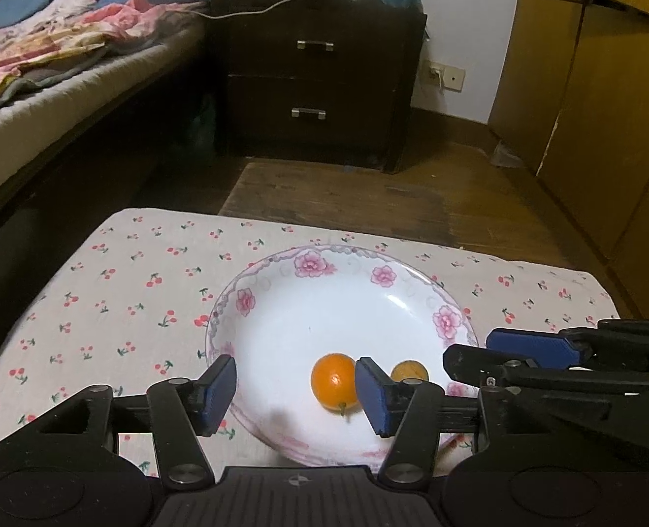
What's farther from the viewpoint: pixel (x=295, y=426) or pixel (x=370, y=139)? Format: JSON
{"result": "pixel (x=370, y=139)"}
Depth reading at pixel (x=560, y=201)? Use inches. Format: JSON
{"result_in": 35.5}
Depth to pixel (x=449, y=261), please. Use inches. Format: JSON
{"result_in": 13.8}
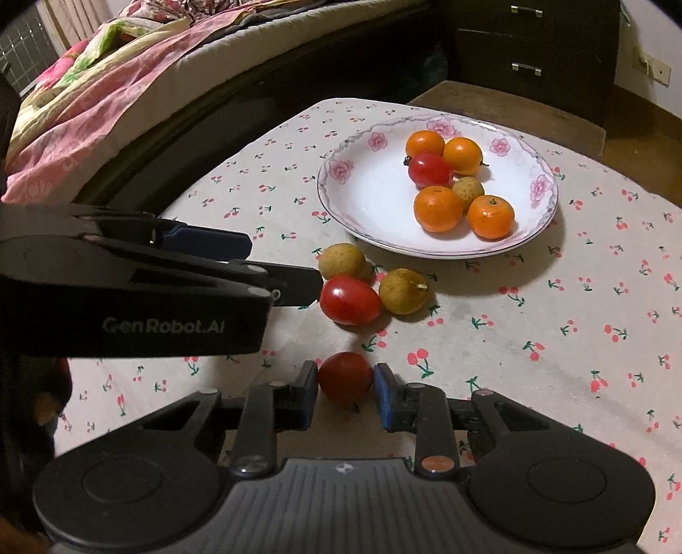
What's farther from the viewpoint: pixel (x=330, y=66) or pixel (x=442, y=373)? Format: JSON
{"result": "pixel (x=330, y=66)"}
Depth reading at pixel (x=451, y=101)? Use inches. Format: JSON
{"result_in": 14.6}
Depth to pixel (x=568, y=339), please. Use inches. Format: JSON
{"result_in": 6.2}
